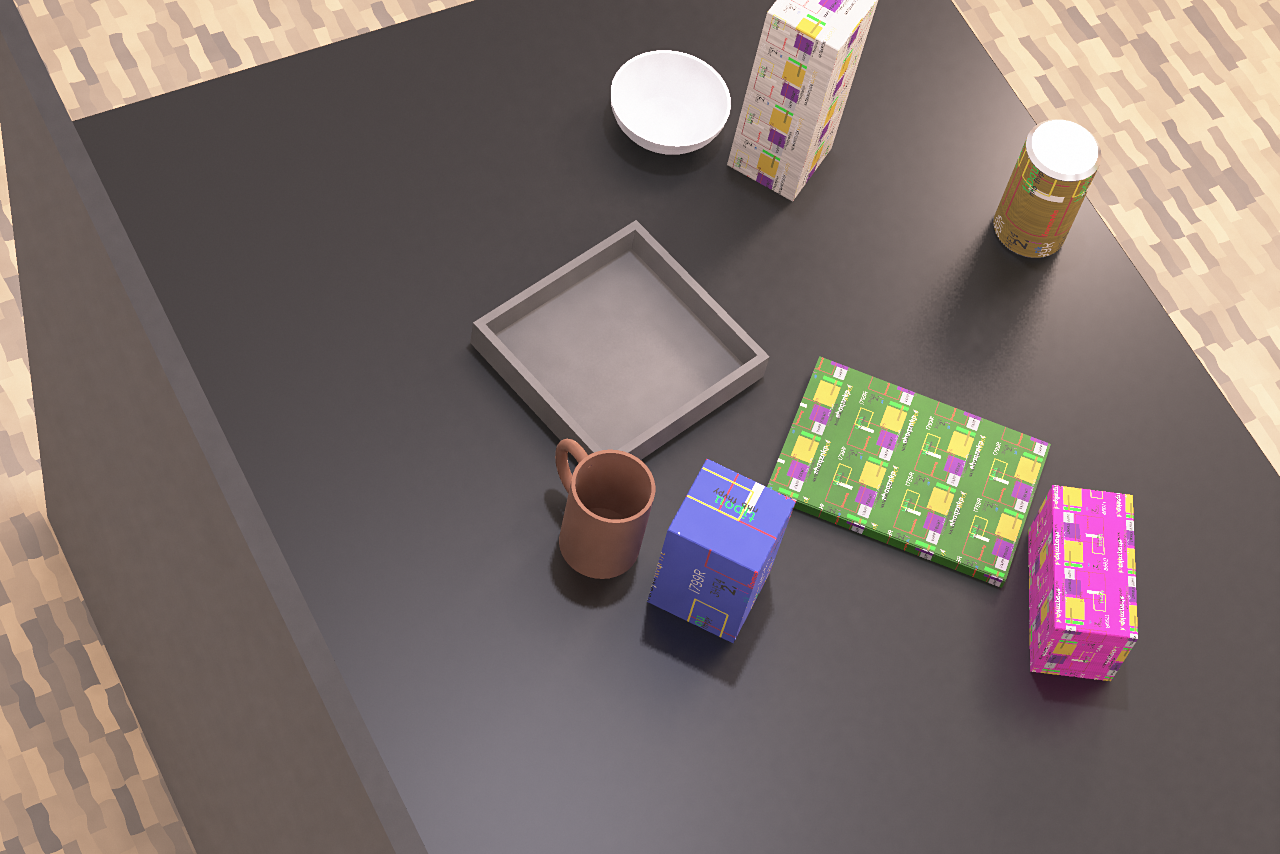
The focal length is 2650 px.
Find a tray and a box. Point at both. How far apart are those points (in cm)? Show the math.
Tray: pixel (619, 347), depth ~ 223.5 cm
Box: pixel (1082, 583), depth ~ 208.7 cm
Offset across the image ~ 41.3 cm
Depth offset = 223.5 - 208.7 = 14.8 cm
Total distance = sqrt(offset across the image**2 + depth offset**2) = sqrt(41.3**2 + 14.8**2) = 43.9 cm
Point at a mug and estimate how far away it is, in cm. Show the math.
Position in the image: (605, 497)
Edge pixels: (605, 450), (605, 578)
Size in pixels = 578 - 450 = 128 px
Actual size ~ 10.6 cm
Depth = focal length * actual size / size in pixels = 2650 * 10.6 / 128 = 219.5 cm
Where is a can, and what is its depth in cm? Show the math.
Position in the image: (1047, 188)
Edge pixels: (1012, 173), (1081, 204)
Size in pixels = sqrt((1081 - 1012)**2 + (204 - 173)**2) = 76 px
Actual size ~ 6.5 cm
Depth = focal length * actual size / size in pixels = 2650 * 6.5 / 76 = 226.6 cm
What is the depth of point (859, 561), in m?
2.16
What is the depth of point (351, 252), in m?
2.25
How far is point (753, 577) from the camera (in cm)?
201.3
